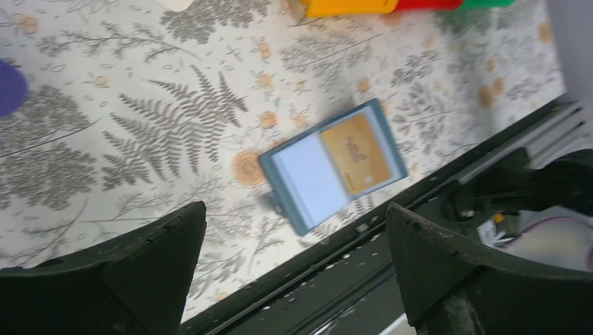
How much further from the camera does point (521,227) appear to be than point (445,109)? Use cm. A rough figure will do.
7 centimeters

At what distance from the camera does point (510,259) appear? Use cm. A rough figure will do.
8 centimeters

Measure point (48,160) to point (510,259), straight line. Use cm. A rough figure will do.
32 centimeters

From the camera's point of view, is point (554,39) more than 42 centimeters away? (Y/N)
Y

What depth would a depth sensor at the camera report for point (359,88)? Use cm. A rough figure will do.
38 centimeters

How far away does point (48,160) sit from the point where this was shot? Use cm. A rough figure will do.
25 centimeters

